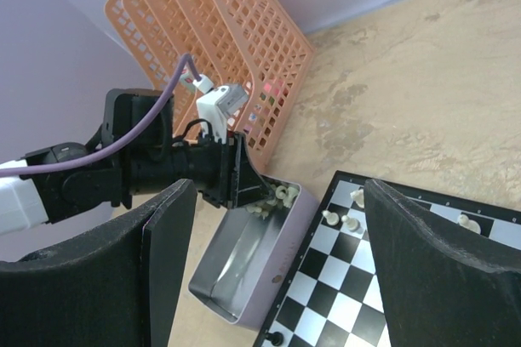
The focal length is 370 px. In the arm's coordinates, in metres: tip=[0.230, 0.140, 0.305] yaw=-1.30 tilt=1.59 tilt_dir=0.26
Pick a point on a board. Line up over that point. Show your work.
Board: pixel (327, 309)
Going straight down, the gripper lands at: (464, 337)
Error right in the picture ≈ -0.130 m
Error up in the picture ≈ 0.043 m
Picture right, in the arm's axes = (cos(yaw), sin(yaw)) = (cos(-1.30), sin(-1.30)) = (0.267, -0.964)
Picture up, in the arm's axes = (-sin(yaw), cos(yaw)) = (0.964, 0.267)
Move = error right × picture right + error up × picture up = -0.130 × (0.267, -0.964) + 0.043 × (0.964, 0.267) = (0.007, 0.137) m
New position = tip + move = (0.230, 0.140) + (0.007, 0.137) = (0.237, 0.277) m
Distance to move = √(0.007² + 0.137²) = 0.137 m
Lined up before the move (within 0.02 m)? 0.137 ≥ 0.02, so no
